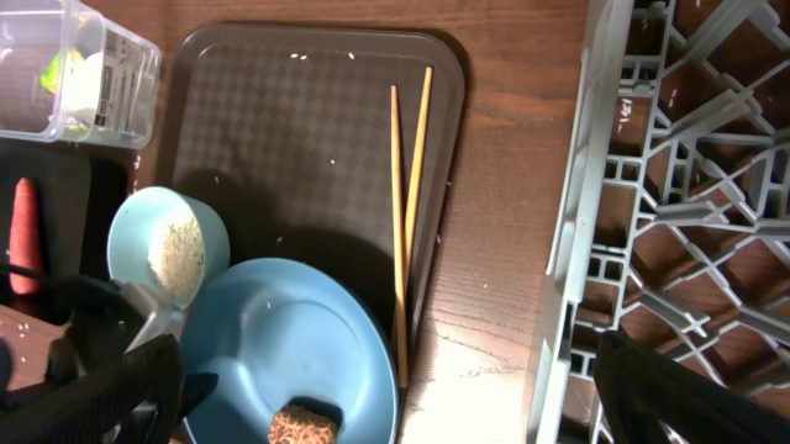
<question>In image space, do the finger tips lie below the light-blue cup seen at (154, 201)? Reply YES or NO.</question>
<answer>YES</answer>
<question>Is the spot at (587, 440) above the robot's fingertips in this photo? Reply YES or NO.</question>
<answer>NO</answer>
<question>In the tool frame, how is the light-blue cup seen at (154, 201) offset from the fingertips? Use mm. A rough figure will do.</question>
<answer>Left 224 millimetres, then down 68 millimetres, then forward 274 millimetres</answer>
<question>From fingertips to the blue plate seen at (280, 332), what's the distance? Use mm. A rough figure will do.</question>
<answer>About 295 millimetres</answer>
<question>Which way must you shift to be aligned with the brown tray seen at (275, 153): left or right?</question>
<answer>Left</answer>
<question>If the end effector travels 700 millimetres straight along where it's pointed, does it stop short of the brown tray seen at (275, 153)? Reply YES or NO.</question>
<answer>NO</answer>
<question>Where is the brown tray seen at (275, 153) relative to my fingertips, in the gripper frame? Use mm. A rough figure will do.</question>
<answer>Left 109 millimetres, then down 26 millimetres, then forward 290 millimetres</answer>
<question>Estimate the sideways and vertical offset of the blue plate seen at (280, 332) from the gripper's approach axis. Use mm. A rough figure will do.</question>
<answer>Left 102 millimetres, then down 173 millimetres</answer>
